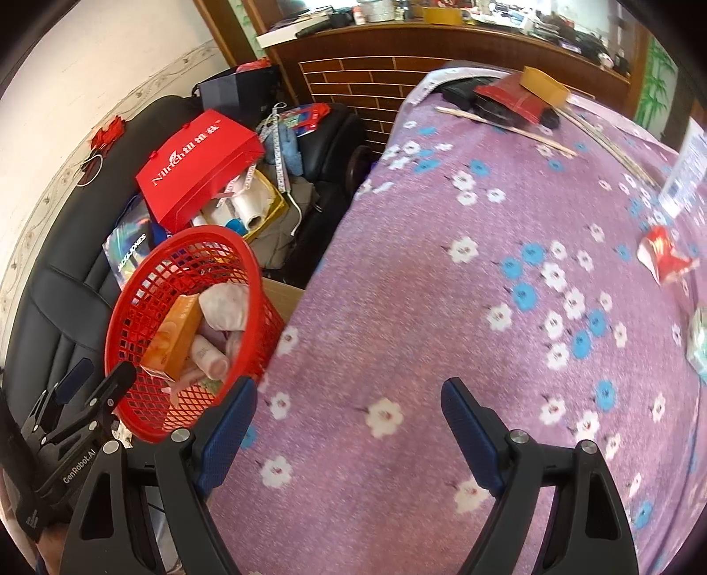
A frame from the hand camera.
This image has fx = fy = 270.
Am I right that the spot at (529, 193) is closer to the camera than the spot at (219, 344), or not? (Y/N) Y
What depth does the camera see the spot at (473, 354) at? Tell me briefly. Around 16.6 cm.
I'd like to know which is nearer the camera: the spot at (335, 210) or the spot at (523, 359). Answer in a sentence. The spot at (523, 359) is closer.
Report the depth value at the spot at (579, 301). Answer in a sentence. That's 15.7 cm.
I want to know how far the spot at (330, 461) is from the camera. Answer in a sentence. Its depth is about 15.5 cm.
